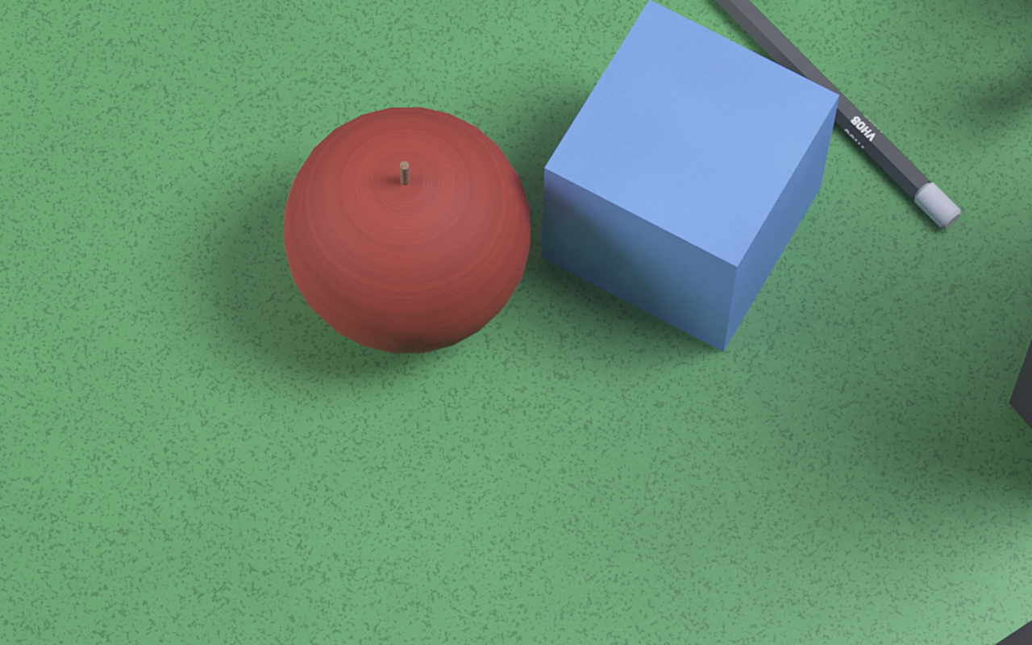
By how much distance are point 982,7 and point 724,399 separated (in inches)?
5.98

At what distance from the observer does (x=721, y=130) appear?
1.015 metres

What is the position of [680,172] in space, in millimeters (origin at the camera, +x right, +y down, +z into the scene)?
(46, -42, 1010)

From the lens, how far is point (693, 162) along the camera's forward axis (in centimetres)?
101.1

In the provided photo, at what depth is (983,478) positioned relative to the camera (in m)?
1.040

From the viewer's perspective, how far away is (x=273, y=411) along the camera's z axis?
1.046m

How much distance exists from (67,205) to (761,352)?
0.209 meters

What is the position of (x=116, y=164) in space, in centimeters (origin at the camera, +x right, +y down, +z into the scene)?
(-11.9, -4.7, 107.7)

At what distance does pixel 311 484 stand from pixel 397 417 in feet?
0.105

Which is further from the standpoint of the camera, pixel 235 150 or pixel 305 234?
pixel 235 150

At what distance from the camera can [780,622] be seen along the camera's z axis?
1022 millimetres

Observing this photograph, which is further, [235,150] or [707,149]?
[235,150]

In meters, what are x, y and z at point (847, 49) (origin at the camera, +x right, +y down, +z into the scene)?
(0.100, -0.082, 1.094)

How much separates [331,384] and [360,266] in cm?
5.8

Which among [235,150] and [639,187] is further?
[235,150]

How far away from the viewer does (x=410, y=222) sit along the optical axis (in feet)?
3.281

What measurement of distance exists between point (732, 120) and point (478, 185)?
74 mm

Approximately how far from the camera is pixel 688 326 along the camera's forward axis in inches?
41.44

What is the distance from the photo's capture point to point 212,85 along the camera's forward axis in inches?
42.81

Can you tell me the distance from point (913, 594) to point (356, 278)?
181 mm

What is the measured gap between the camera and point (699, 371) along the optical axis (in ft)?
3.452
